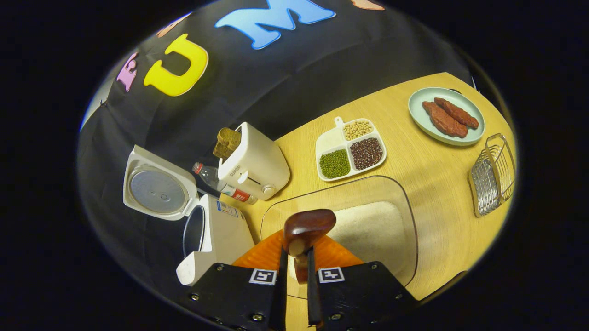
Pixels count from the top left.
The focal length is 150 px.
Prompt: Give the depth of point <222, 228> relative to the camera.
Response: Maybe 248mm.

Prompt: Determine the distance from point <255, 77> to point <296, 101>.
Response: I'd say 181mm.

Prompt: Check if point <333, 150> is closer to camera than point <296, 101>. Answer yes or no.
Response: Yes

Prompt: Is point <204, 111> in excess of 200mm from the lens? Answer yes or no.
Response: Yes

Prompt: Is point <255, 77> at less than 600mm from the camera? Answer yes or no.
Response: Yes

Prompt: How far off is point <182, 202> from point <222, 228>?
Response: ~185mm

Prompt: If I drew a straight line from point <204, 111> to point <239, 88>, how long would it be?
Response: That's roughly 191mm.

